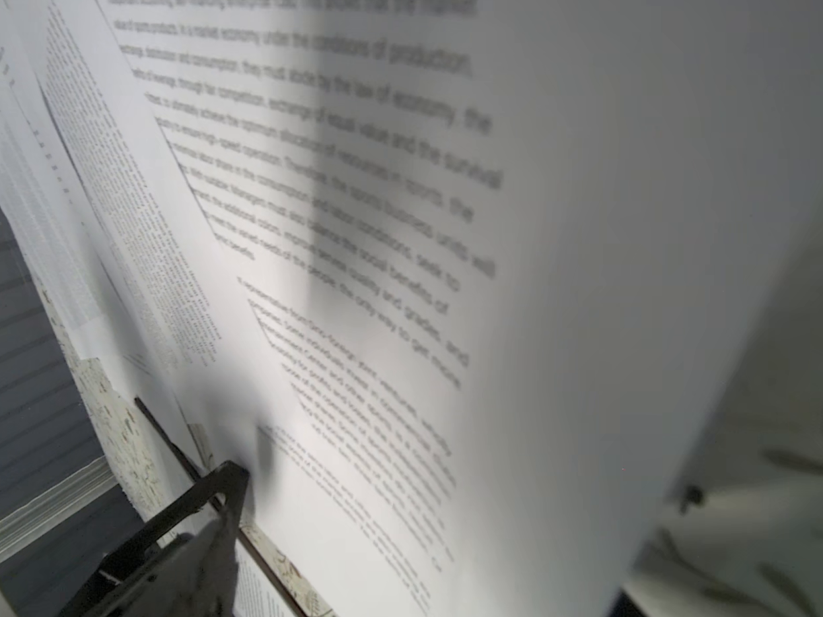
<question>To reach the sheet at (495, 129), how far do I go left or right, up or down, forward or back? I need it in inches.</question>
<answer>Right: 0.7 inches, up: 3.1 inches, forward: 0.4 inches.</answer>
